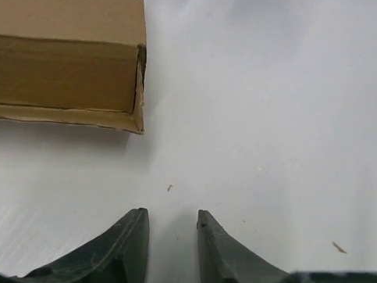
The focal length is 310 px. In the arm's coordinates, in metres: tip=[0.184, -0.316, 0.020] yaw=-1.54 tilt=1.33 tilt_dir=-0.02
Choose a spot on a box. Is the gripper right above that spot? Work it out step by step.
Box: pixel (34, 67)
Going straight down, the gripper lands at: (167, 222)
Offset right in the image: about -0.066 m
Offset up in the image: about 0.053 m
Image right, in the arm's axes = (cos(yaw), sin(yaw)) = (cos(-1.54), sin(-1.54)) = (0.031, -1.000)
Image up, in the arm's axes = (-sin(yaw), cos(yaw)) = (1.000, 0.031)
Move = offset right * image right + offset up * image up = -0.066 * (0.031, -1.000) + 0.053 * (1.000, 0.031) = (0.051, 0.068) m
Target = tip + move = (0.184, -0.316) + (0.051, 0.068) = (0.235, -0.248) m
Length of the move = sqrt(0.051^2 + 0.068^2) = 0.085 m
Lined up (within 0.02 m)? 0.085 >= 0.02, so no
